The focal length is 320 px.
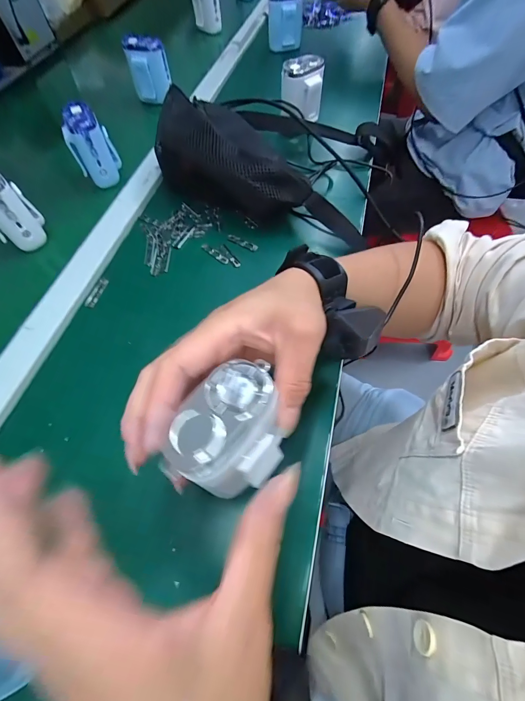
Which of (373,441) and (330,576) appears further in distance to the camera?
(373,441)

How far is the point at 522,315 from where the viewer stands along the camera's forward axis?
0.716ft

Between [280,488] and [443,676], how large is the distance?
0.441 feet

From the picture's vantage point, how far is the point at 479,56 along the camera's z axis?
1.604ft

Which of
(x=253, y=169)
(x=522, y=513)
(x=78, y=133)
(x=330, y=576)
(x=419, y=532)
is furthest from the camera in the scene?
(x=78, y=133)

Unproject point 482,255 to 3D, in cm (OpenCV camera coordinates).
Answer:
(19.7, -8.5, 28.5)

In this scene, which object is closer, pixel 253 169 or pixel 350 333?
pixel 350 333

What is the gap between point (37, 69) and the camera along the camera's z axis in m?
0.69

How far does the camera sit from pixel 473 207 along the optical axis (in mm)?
705

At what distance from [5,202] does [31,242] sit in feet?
0.17

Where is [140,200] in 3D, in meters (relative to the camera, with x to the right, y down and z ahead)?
(-0.173, -0.212, 0.452)

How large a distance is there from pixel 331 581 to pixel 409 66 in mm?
826

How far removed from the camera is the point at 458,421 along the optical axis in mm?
202

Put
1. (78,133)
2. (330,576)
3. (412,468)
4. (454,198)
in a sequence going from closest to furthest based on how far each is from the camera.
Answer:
1. (412,468)
2. (330,576)
3. (78,133)
4. (454,198)

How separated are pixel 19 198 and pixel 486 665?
56.3 centimetres

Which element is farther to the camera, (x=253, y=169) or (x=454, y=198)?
(x=454, y=198)

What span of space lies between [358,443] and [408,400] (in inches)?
4.79

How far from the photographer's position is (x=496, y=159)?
64.5 cm

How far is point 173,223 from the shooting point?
16.68 inches

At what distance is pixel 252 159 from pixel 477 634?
453mm

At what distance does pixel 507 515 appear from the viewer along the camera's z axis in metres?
0.17

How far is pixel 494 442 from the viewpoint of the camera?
0.18m

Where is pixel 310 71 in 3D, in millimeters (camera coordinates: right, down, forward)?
(69, -405, 463)
